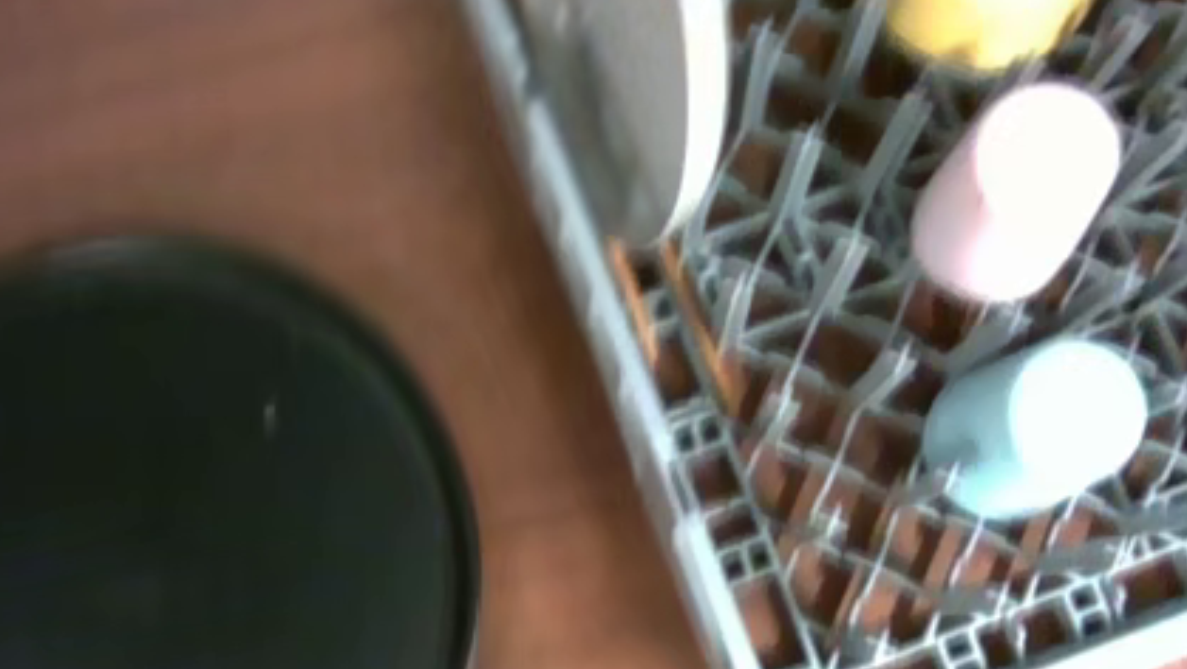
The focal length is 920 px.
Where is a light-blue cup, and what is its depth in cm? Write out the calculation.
Position in the image: (1035, 429)
Edges: (933, 473), (1141, 385)
Apparent span = √((1141 - 933)² + (473 - 385)²) = 226 px
Real span ≈ 9.2 cm
Distance = focal length × real span / apparent span = 920 × 9.2 / 226 = 37.5 cm
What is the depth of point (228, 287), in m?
0.488
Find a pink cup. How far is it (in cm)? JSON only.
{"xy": [1029, 185], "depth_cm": 36.6}
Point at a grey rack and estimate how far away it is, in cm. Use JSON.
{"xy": [689, 531], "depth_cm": 36.8}
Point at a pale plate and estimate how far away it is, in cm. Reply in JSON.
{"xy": [633, 80], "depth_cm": 40.8}
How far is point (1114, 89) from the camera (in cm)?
48.6
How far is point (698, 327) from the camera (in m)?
0.461
